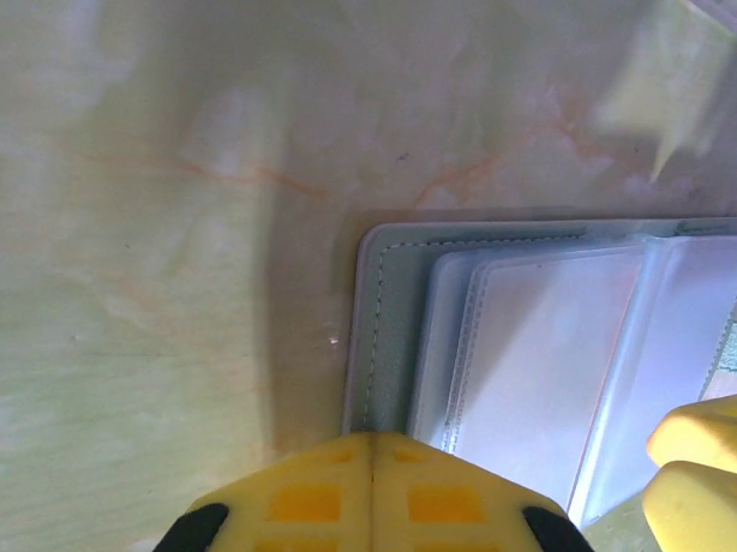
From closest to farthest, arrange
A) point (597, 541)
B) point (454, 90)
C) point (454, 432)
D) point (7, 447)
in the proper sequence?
1. point (7, 447)
2. point (454, 90)
3. point (454, 432)
4. point (597, 541)

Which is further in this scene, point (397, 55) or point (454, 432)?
point (454, 432)

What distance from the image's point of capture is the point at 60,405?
0.063 metres

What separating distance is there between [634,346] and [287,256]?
10.9 cm

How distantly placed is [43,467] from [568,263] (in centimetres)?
10.3

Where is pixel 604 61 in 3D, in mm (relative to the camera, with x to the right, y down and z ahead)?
(50, -45, 100)

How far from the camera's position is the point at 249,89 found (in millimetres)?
64

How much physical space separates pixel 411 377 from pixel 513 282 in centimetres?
2.9

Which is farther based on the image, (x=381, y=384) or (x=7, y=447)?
(x=381, y=384)

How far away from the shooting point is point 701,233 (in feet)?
0.473

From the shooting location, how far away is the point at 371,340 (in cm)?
8.7

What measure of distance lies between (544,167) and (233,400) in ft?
0.253

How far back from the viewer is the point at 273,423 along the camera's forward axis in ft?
0.271

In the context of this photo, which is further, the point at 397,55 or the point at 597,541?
the point at 597,541

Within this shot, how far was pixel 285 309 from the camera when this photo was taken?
0.252ft

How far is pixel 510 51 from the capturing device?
0.280ft

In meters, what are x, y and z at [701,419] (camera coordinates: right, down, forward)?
(0.079, 0.034, 0.110)

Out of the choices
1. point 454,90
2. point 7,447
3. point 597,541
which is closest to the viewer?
point 7,447

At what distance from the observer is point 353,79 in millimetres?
71

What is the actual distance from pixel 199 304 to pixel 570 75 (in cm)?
8.4

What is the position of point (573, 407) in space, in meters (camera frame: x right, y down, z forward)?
(0.055, 0.035, 0.125)

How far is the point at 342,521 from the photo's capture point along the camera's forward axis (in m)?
0.061

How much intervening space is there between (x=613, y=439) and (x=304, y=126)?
0.445ft
